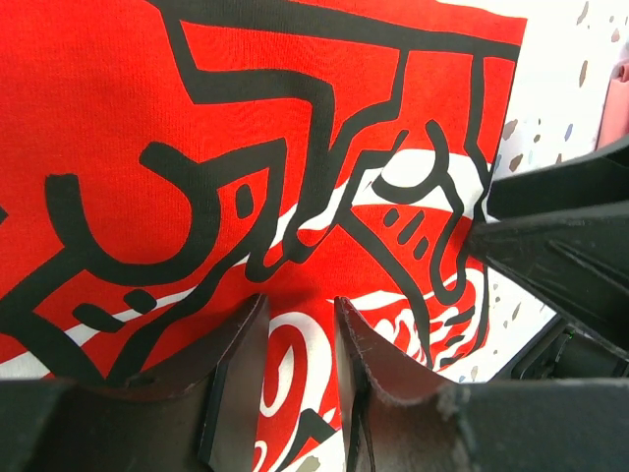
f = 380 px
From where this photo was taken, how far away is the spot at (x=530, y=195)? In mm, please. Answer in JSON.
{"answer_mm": 233}
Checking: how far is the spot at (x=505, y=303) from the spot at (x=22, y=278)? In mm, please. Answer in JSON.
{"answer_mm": 345}
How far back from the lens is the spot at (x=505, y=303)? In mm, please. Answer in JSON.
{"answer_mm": 338}
